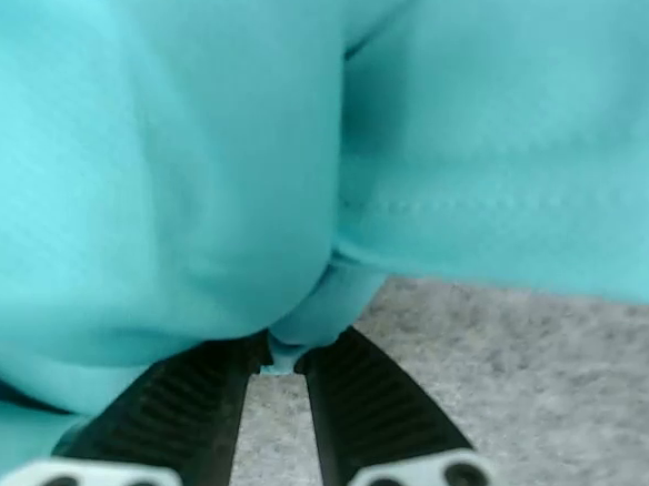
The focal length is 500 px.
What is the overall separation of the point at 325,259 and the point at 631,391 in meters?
0.089

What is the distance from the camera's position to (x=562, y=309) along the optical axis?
0.368ft

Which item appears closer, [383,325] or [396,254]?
[396,254]

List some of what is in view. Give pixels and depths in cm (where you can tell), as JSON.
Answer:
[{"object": "teal shirt", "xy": [185, 152]}, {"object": "grey worktop", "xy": [497, 374], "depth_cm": 13.1}]

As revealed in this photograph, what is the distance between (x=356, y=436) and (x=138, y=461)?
0.118 ft

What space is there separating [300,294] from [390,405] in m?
0.030

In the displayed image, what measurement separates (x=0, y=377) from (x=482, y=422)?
0.142 metres

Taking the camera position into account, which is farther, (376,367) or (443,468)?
(376,367)

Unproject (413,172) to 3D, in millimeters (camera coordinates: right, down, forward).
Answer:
(16, -13, 93)

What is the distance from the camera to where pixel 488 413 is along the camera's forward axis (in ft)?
0.475

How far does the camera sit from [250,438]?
0.565 ft

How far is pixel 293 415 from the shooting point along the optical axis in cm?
15.8

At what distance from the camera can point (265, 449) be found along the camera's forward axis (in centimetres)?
17.6

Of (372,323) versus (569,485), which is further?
(569,485)

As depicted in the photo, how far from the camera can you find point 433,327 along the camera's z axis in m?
0.120

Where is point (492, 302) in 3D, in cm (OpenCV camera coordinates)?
(3.7, 1.3, 11.3)

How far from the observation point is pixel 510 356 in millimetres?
126

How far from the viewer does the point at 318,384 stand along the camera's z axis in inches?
4.06
